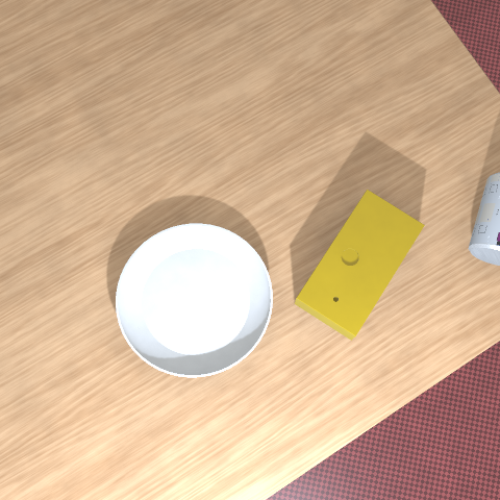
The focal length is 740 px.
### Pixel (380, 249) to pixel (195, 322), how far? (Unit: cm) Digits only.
26

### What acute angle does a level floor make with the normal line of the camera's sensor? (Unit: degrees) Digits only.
77

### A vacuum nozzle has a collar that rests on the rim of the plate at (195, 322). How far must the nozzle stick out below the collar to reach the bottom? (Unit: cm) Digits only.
2

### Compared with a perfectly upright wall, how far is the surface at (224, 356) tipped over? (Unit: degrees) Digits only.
59

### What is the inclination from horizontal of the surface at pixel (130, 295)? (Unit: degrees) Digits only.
32

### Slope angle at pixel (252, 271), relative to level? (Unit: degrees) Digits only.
32

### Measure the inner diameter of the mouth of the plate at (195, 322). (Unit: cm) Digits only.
20

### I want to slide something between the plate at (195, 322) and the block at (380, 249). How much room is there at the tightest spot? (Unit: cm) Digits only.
3

